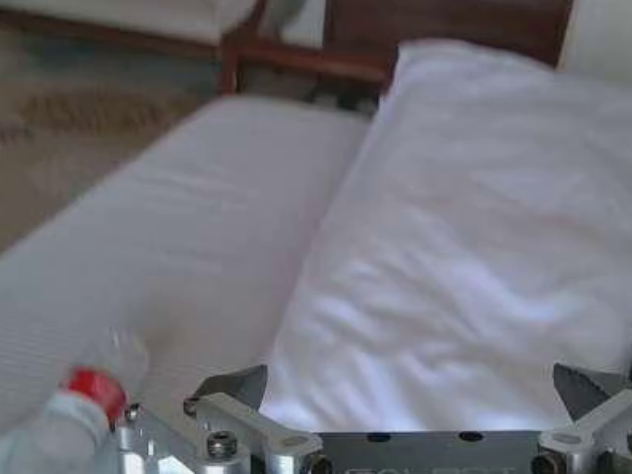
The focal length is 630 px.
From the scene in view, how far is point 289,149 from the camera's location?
1.352 metres

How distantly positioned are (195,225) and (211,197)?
0.106 meters

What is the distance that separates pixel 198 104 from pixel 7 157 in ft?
3.072

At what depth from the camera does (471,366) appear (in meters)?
0.498

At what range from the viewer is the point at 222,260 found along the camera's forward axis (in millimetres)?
935

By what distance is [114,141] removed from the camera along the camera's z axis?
8.081ft

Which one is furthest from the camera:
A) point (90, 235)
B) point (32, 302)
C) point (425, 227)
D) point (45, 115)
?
point (45, 115)

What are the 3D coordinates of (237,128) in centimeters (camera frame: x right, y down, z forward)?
(-17.5, -24.5, 143.8)

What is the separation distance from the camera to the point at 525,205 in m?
0.789

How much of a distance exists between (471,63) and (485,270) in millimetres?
949

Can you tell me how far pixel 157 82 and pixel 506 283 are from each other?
2.856 meters

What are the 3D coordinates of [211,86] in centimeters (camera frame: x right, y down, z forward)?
(-52.0, -75.7, 322.6)

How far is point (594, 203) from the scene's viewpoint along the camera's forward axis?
0.800 m

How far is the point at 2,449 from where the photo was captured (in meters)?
0.598

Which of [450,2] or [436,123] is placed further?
[450,2]

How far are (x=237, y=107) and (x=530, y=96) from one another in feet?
2.330

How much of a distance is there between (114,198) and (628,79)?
3.072m

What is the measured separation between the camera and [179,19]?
2.949 m

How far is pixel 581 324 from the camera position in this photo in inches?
21.84

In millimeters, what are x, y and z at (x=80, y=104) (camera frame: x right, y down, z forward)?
(-995, -566, 2777)

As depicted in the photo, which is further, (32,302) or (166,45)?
(166,45)

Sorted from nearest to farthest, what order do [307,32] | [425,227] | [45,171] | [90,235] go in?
[425,227] < [90,235] < [45,171] < [307,32]

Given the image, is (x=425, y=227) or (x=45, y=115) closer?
(x=425, y=227)
